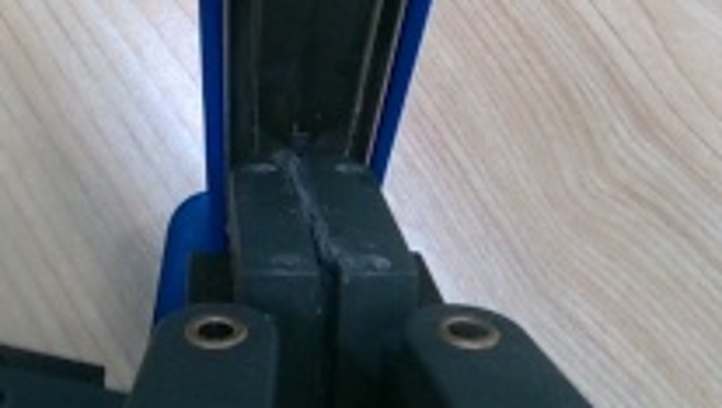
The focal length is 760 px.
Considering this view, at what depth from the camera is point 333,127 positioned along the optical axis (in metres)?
0.102

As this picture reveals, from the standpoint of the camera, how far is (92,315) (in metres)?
0.157

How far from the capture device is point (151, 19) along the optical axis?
0.186 meters

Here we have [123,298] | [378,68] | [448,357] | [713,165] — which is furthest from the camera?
[713,165]

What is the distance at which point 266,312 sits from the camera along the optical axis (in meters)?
0.080

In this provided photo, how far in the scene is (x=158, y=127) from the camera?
0.175 m

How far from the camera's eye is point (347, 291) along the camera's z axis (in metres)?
0.078

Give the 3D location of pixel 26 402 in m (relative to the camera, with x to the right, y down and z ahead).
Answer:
(-0.050, 0.030, 0.107)

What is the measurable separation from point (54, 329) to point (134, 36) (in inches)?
2.97

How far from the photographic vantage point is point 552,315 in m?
0.171

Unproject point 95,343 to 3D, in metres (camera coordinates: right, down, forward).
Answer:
(-0.056, 0.030, 0.155)

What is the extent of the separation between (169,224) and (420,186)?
0.058 meters

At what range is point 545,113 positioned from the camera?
190mm

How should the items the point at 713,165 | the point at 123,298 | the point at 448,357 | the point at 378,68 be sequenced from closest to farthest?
the point at 448,357
the point at 378,68
the point at 123,298
the point at 713,165

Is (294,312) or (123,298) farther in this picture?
(123,298)

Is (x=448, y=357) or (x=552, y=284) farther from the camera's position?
(x=552, y=284)

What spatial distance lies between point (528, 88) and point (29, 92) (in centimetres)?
12.2

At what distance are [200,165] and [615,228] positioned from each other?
95 mm

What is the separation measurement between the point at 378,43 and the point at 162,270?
0.084 meters

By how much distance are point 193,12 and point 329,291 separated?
128mm

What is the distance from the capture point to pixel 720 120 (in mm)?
195

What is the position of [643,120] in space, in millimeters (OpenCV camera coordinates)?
(66, -20, 193)

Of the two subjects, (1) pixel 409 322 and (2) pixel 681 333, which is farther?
(2) pixel 681 333
